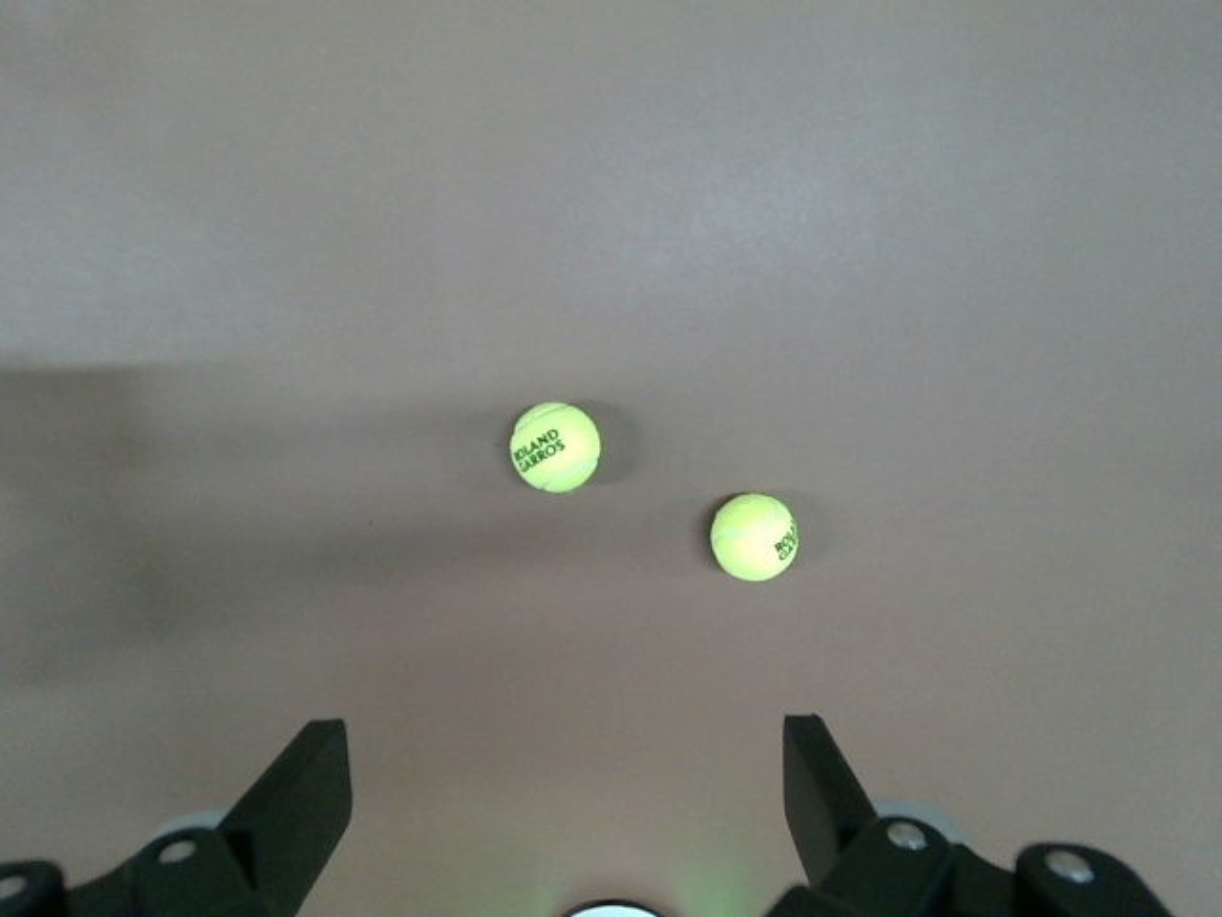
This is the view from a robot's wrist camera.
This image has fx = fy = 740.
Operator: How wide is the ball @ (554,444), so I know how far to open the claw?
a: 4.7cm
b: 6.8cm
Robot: b
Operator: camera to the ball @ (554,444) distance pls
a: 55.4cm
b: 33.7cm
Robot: a
